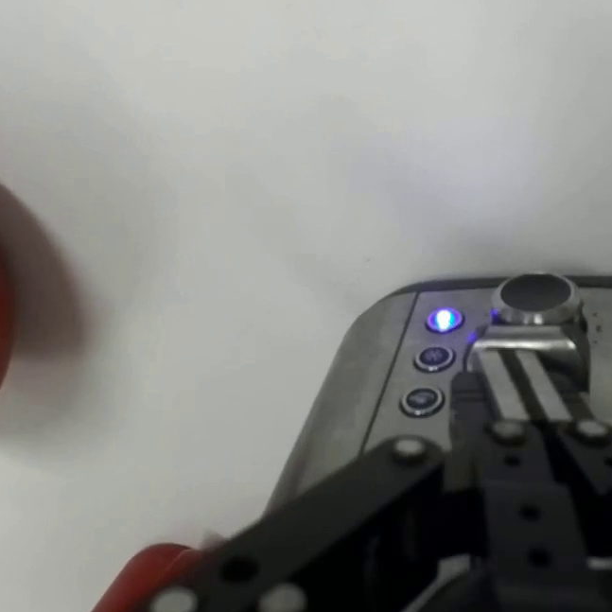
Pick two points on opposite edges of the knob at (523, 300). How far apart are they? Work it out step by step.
Physical span ≈ 2.4 cm
Opposite edges: (492, 300), (580, 300)
Span in the image = 580 − 492 = 88 px
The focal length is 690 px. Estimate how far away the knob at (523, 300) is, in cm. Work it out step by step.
Distance from the camera = focal length × physical span / span in the image = 690 × 2.4 / 88 = 18.8 cm
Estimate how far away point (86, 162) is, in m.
0.272
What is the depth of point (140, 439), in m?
0.348
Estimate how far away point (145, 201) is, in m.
0.273
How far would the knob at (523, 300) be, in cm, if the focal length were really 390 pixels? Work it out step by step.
Distance from the camera = focal length × physical span / span in the image = 390 × 2.4 / 88 = 10.6 cm
